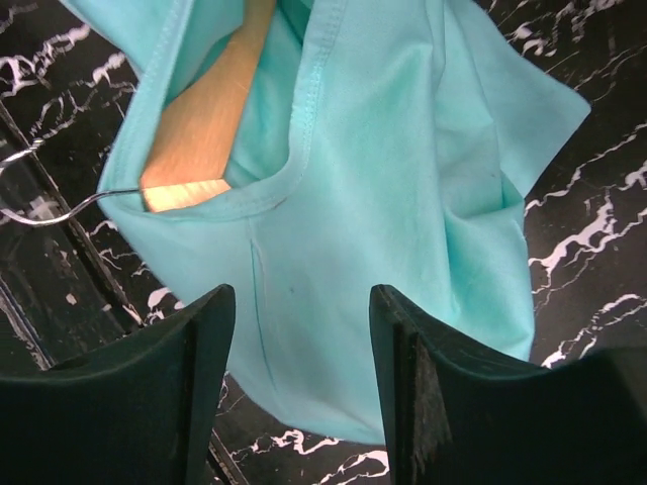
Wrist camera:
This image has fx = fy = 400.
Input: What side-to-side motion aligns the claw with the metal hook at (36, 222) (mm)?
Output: Left by 207 mm.
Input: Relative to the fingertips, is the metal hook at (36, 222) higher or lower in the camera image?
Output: Higher.
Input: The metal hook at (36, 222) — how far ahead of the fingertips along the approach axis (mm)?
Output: 124 mm.
